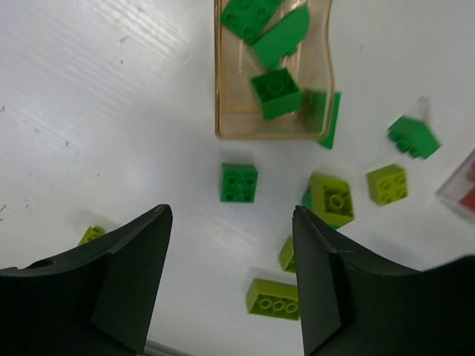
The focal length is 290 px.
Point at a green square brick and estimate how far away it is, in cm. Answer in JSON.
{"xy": [239, 182], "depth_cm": 26.1}
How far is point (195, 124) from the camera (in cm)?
25.5
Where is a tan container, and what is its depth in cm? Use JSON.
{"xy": [223, 110], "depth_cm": 25.3}
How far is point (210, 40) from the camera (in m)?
0.231
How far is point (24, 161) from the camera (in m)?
0.248
